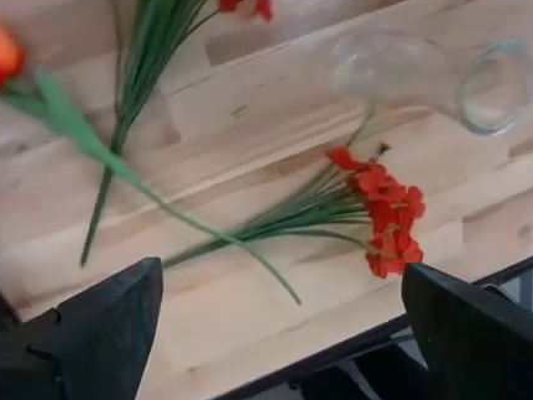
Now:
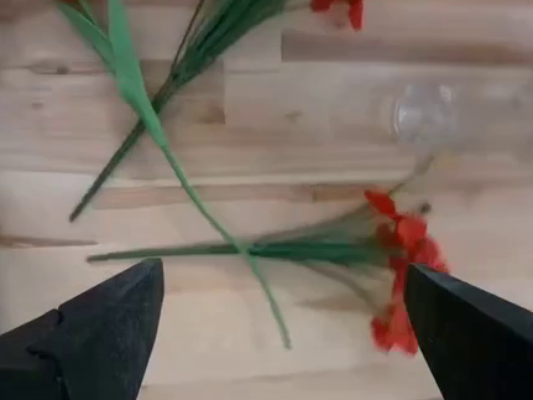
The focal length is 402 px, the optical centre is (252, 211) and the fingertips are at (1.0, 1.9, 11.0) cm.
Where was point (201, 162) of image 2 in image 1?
[173, 180]
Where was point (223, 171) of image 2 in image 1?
[194, 180]
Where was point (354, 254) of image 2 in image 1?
[331, 212]
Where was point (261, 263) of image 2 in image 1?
[253, 244]
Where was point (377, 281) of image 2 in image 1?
[359, 225]
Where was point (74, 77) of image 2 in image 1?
[35, 149]
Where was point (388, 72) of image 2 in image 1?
[314, 38]
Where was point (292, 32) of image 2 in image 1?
[214, 37]
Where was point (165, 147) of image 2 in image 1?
[133, 180]
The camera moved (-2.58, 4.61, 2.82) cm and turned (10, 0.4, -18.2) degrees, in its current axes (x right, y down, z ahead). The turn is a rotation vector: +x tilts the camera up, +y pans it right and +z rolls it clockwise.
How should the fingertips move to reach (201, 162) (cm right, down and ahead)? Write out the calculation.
Match in image 1: (173, 180)
Lens distortion: small
With the camera's turn undone = (173, 180) rotated by (-10, -0.4, 18.2) degrees = (173, 226)
Disparity in y = 226 - 162 = 64 px
Pixels from centre = 226 - 211 = 15 px
Depth = (focal length * move down - pixels from centre * move ahead) / disparity = (402 * 4.61 - 15 * 2.82) / 64 = (1853.22 - 42.3) / 64 = 1810.92 / 64 = 28.3 cm
Right of the camera = (x - centre x) * depth / focal length = (201 - 252) * 28.3 / 402 = -3.6 cm
Down from the camera = (y - centre y) * depth / focal length = (162 - 211) * 28.3 / 402 = -3.4 cm
From the fingertips = (right, down, depth) - fingertips = (-3.6, -3.4, 28.3) - (1.0, 1.9, 11.0) = (-4.6, -5.3, 17.3) cm
Is that point where the fingertips would close? no
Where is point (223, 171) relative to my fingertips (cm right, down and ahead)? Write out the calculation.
Match in image 1: (194, 180)
Lens distortion: small
With the camera's turn undone = (194, 180) rotated by (-10, -0.4, 18.2) degrees = (193, 232)
Disparity in y = 232 - 171 = 61 px
Pixels from centre = 232 - 211 = 21 px
Depth = (focal length * move down - pixels from centre * move ahead) / disparity = (402 * 4.61 - 21 * 2.82) / 61 = (1853.22 - 59.22) / 61 = 1794 / 61 = 29.4 cm
Right of the camera = (x - centre x) * depth / focal length = (223 - 252) * 29.4 / 402 = -2.1 cm
Down from the camera = (y - centre y) * depth / focal length = (171 - 211) * 29.4 / 402 = -2.9 cm
From the fingertips = (right, down, depth) - fingertips = (-2.1, -2.9, 29.4) - (1.0, 1.9, 11.0) = (-3.1, -4.8, 18.4) cm
Is that point where the fingertips would close? no
